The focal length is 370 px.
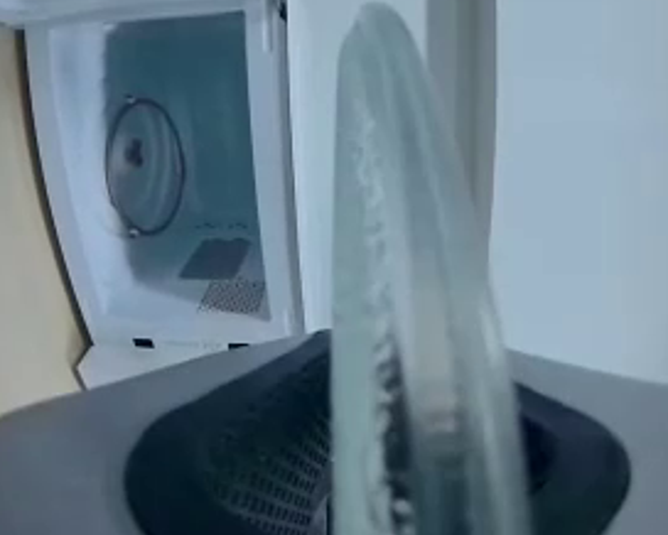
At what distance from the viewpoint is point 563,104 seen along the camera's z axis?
33.08 inches

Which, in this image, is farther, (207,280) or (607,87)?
(607,87)

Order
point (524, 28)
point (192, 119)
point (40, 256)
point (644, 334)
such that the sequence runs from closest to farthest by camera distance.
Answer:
point (40, 256) < point (192, 119) < point (524, 28) < point (644, 334)

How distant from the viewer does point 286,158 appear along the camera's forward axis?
280mm

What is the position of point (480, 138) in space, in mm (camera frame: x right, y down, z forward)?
(423, -357, 967)

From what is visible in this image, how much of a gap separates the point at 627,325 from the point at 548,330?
369mm

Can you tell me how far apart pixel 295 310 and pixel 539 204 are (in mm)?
897

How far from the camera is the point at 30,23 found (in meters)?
0.215

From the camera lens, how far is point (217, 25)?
412mm

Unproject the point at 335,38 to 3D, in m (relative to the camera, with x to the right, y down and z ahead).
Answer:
(-0.006, -0.621, 0.878)

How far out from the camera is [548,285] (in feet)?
3.577

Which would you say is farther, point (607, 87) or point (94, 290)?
point (607, 87)

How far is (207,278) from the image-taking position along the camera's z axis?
438 millimetres

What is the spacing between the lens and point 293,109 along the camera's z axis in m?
0.258

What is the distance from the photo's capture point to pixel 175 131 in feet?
1.669

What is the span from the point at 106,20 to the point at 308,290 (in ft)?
0.950

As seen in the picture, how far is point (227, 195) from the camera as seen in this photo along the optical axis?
0.556m

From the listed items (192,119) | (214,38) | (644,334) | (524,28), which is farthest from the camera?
(644,334)

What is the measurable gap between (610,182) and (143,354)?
122.7 centimetres

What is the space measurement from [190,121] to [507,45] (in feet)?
2.632

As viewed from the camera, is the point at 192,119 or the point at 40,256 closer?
the point at 40,256

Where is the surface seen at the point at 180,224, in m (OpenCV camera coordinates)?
(-0.227, -0.056, 0.534)

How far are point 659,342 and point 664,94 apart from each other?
3.310 feet
